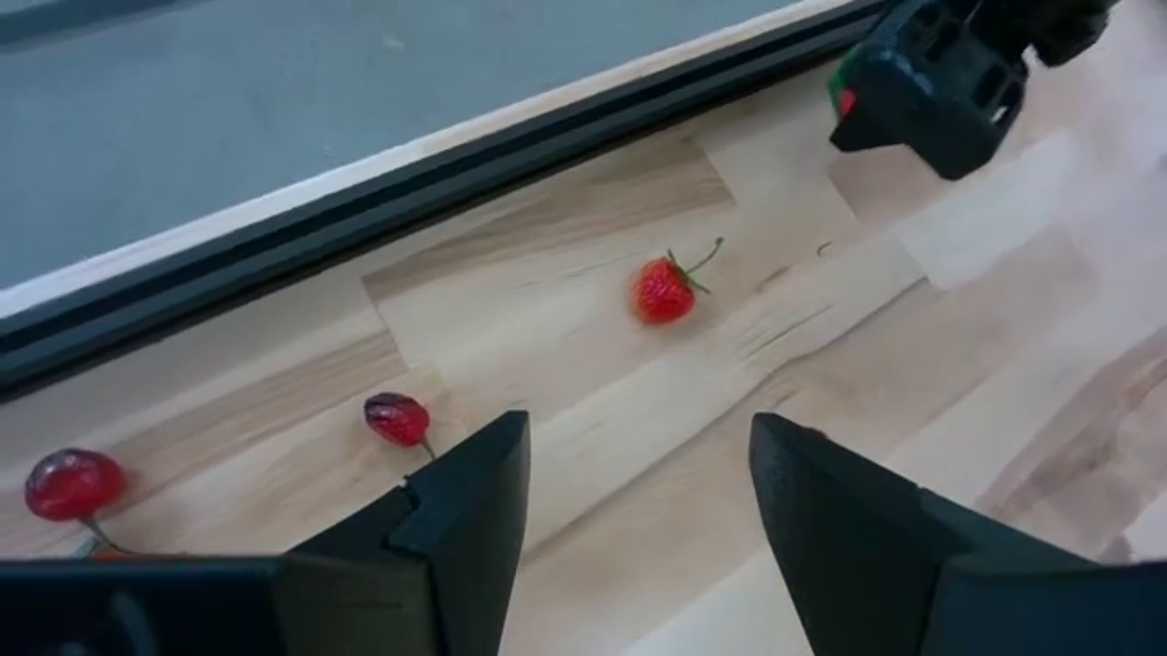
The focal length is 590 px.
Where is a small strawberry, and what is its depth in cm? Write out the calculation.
Pixel: (662, 285)
Endpoints: (672, 253), (689, 312)
Apparent size = √((689 - 672)² + (312 - 253)²) = 61 px
Physical size ≈ 2.7 cm
Distance = focal length × physical size / apparent size = 590 × 2.7 / 61 = 26.1 cm
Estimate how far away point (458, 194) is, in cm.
24.6
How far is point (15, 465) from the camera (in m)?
0.199
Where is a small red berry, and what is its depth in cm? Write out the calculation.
Pixel: (75, 483)
Endpoints: (75, 449), (75, 520)
Apparent size = 520 - 449 = 71 px
Physical size ≈ 2.3 cm
Distance = focal length × physical size / apparent size = 590 × 2.3 / 71 = 19.1 cm
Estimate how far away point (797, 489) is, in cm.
8.6
